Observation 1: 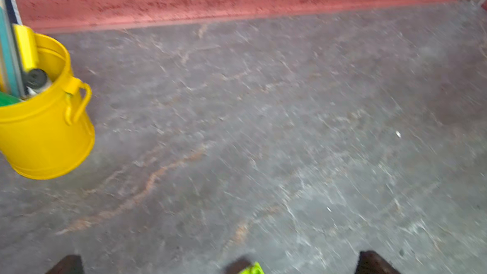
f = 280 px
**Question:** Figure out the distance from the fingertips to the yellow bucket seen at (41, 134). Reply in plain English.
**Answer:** 235 millimetres away.

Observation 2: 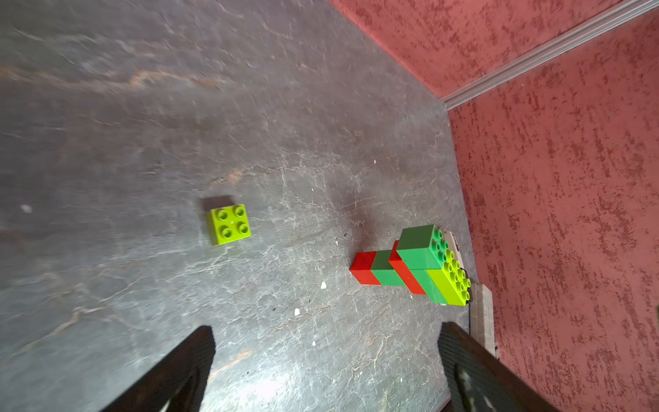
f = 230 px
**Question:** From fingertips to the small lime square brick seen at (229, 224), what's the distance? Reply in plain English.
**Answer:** The fingertips are 158 millimetres from the small lime square brick seen at (229, 224).

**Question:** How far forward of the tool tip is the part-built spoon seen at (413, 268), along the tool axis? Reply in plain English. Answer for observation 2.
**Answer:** Something like 144 millimetres.

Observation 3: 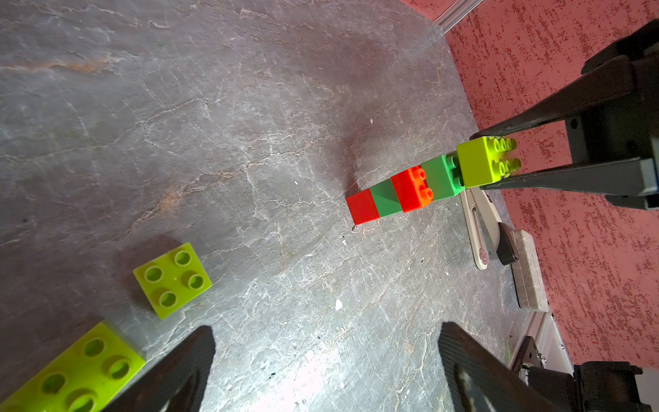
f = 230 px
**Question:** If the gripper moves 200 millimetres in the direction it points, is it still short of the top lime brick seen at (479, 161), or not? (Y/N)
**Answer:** N

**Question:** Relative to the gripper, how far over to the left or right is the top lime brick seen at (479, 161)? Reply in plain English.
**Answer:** Something like 110 millimetres to the right.

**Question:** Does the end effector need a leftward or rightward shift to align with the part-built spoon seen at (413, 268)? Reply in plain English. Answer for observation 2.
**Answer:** Right, as far as I can tell.

